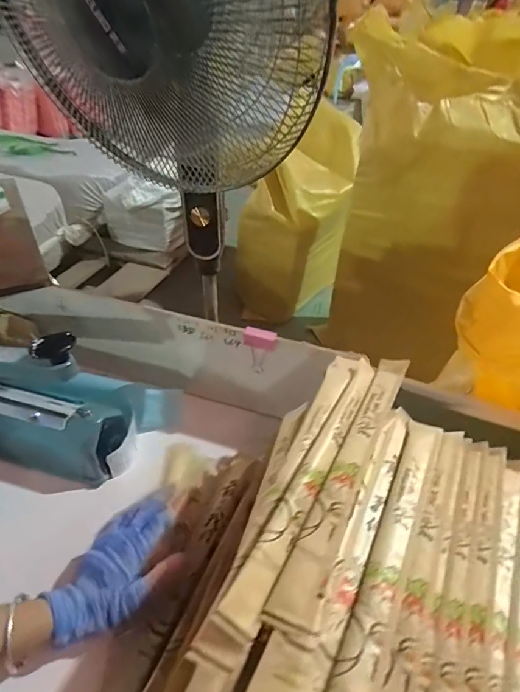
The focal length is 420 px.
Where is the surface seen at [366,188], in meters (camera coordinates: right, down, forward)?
(0.270, -0.401, 1.070)

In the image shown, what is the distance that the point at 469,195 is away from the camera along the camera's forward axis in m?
0.990

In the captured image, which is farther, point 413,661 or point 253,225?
point 253,225

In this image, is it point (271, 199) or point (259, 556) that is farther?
point (271, 199)

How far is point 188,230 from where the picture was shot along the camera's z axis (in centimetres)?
68.6

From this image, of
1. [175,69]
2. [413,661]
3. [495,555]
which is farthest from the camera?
[175,69]

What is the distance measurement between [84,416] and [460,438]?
0.405 m

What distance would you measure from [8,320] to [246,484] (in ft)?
1.506

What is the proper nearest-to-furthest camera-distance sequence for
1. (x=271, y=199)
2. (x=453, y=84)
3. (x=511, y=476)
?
(x=511, y=476) → (x=453, y=84) → (x=271, y=199)

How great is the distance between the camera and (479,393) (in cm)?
47.3

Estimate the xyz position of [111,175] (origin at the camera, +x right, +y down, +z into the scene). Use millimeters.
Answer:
(-565, -651, 1607)

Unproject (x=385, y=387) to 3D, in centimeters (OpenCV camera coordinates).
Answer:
(12.4, 4.1, 41.7)

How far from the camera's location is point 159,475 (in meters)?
0.538

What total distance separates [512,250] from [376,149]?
674mm

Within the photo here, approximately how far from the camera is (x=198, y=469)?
0.542 metres

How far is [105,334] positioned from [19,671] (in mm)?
388

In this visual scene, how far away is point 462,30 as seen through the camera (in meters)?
0.990

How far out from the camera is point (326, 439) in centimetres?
37.3

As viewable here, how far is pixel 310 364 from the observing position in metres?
0.535

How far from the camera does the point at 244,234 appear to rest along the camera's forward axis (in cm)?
147.3

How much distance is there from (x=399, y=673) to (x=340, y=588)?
0.182 ft

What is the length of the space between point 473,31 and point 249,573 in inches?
47.84

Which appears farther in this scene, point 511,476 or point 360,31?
point 360,31
